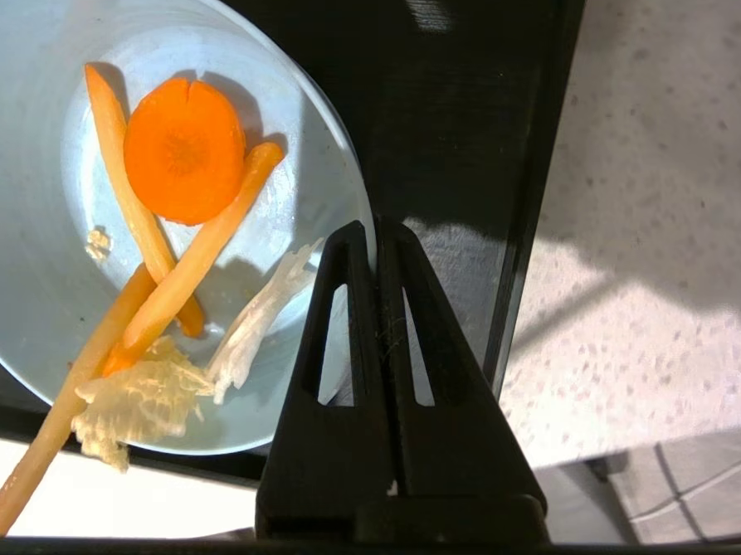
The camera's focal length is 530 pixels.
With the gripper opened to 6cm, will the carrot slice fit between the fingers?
yes

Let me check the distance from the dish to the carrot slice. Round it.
6cm

